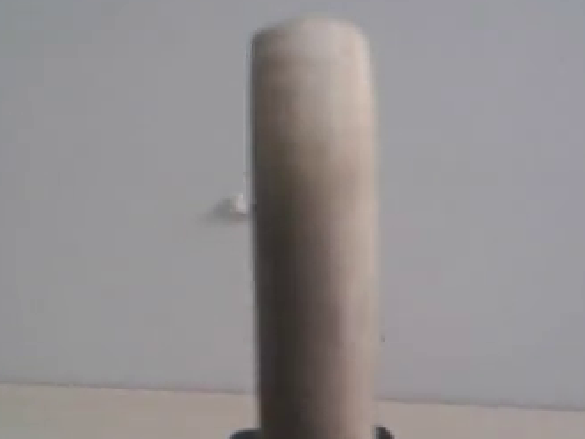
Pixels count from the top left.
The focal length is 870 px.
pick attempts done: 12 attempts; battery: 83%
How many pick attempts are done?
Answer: 12 attempts
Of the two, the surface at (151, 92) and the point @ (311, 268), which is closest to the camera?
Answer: the point @ (311, 268)
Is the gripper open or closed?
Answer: Can't tell from this view
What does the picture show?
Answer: A blurry, upright, pale tan rod-like object with a rounded top stands in front of a plain grey surface, with dark parts at the bottom edge.
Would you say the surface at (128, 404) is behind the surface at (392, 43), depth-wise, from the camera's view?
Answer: yes
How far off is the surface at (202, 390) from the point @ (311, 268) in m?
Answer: 0.488 m
